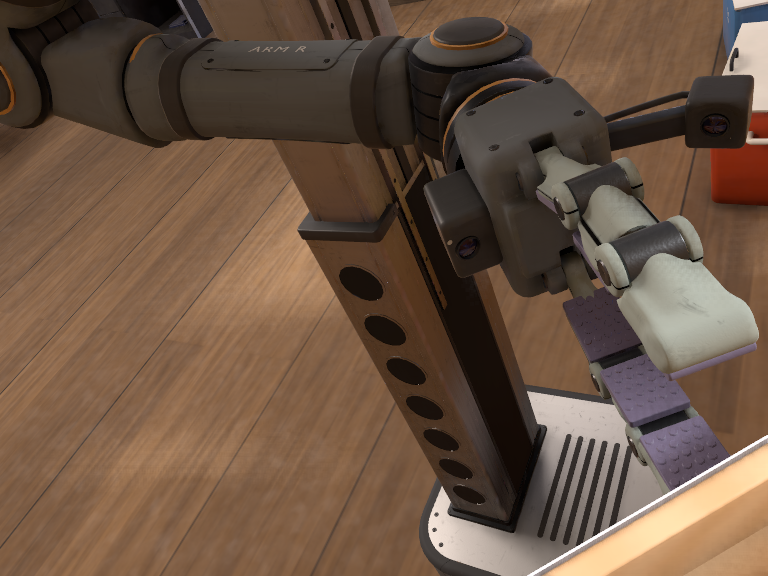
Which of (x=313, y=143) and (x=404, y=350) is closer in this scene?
(x=313, y=143)

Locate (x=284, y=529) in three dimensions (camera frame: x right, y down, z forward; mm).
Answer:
(-244, 593, 1588)

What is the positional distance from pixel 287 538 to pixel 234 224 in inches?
59.35

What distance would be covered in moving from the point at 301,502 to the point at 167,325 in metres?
1.031

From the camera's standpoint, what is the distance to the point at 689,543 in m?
0.149

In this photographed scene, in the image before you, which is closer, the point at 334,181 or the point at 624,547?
the point at 624,547

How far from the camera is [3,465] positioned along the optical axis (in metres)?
2.128

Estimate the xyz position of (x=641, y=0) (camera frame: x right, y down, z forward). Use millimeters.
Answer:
(1155, -1289, 2900)

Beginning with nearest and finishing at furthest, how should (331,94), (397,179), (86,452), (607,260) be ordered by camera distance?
1. (607,260)
2. (331,94)
3. (397,179)
4. (86,452)

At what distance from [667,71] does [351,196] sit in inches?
85.64

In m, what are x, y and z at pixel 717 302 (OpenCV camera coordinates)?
(0.080, 0.003, 0.156)

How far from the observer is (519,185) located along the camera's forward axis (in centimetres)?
24.5

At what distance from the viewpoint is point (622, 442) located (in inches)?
46.42

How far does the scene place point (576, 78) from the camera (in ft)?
8.586

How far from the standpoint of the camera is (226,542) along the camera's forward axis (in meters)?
1.619

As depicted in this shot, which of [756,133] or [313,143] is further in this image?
[756,133]

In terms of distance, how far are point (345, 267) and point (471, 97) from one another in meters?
0.481

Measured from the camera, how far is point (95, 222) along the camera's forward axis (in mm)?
3215

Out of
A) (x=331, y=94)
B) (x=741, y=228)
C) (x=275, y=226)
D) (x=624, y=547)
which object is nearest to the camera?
(x=624, y=547)

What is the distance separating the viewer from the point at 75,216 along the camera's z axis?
335.0 cm

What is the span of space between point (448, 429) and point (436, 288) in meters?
0.257

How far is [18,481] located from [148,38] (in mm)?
2067

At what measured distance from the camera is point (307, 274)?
7.546ft
